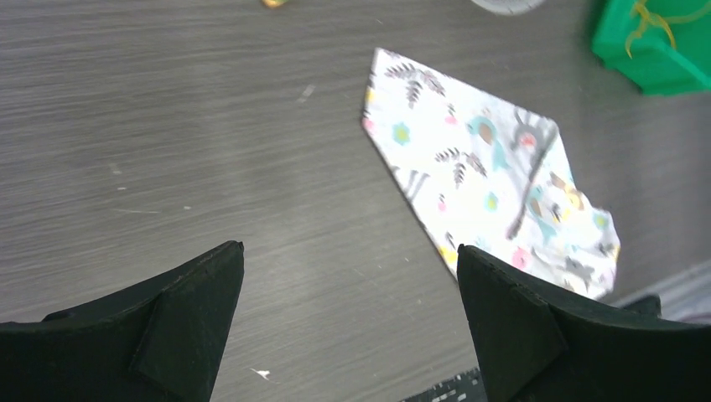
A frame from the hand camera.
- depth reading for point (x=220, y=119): 34 centimetres
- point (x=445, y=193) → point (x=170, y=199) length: 29 centimetres
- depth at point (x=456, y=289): 45 centimetres
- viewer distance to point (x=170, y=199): 33 centimetres
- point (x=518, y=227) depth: 46 centimetres
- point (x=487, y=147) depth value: 44 centimetres
